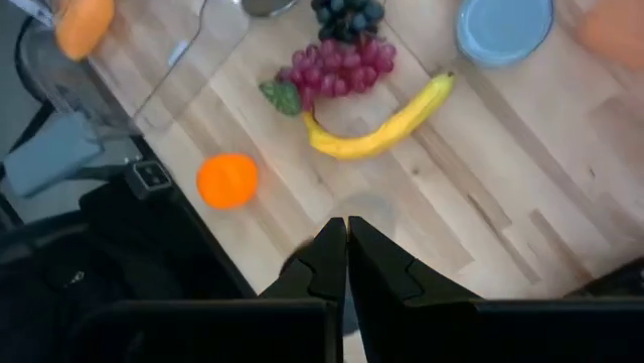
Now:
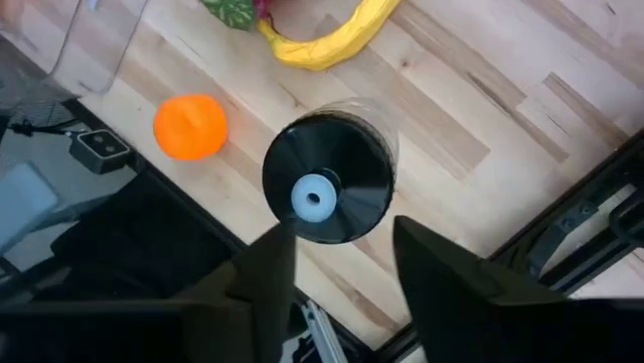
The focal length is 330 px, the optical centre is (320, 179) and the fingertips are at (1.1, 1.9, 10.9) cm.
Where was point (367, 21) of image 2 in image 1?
[389, 138]
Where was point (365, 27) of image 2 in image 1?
[386, 141]
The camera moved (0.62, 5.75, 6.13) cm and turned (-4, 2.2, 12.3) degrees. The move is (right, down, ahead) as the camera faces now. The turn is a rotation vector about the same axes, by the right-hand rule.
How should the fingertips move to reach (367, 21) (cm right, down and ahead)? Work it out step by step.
In image 1: (389, 138)
Lens distortion: small
Corrected for the turn = (389, 138) rotated by (4, -2.2, -12.3) degrees = (364, 102)
Disparity in y = 102 − 21 = 81 px
Pixels from centre = 102 − 179 = -77 px
Depth = (focal length × move down − pixels from centre × move ahead) ÷ disparity = (330 × 5.75 − (-77) × 6.13) ÷ 81 = (1897.5 − (-472.01)) ÷ 81 = 2369.51 ÷ 81 = 29.3 cm
Right of the camera = (x − centre x) × depth ÷ focal length = (367 − 320) × 29.3 ÷ 330 = 4.2 cm
Down from the camera = (y − centre y) × depth ÷ focal length = (21 − 179) × 29.3 ÷ 330 = -14.0 cm
From the fingertips = (right, down, depth) − fingertips = (4.2, -14.0, 29.3) − (1.1, 1.9, 10.9) = (3.1, -15.9, 18.4) cm
If I closed now, would that point be between the fingertips? no
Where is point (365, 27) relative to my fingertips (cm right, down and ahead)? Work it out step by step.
In image 1: (386, 141)
Lens distortion: small
Corrected for the turn = (386, 141) rotated by (4, -2.2, -12.3) degrees = (362, 106)
Disparity in y = 106 − 27 = 79 px
Pixels from centre = 106 − 179 = -73 px
Depth = (focal length × move down − pixels from centre × move ahead) ÷ disparity = (330 × 5.75 − (-73) × 6.13) ÷ 79 = (1897.5 − (-447.49)) ÷ 79 = 2344.99 ÷ 79 = 29.7 cm
Right of the camera = (x − centre x) × depth ÷ focal length = (365 − 320) × 29.7 ÷ 330 = 4.0 cm
Down from the camera = (y − centre y) × depth ÷ focal length = (27 − 179) × 29.7 ÷ 330 = -13.7 cm
From the fingertips = (right, down, depth) − fingertips = (4.0, -13.7, 29.7) − (1.1, 1.9, 10.9) = (2.9, -15.6, 18.8) cm
If I closed now, would that point be between the fingertips? no
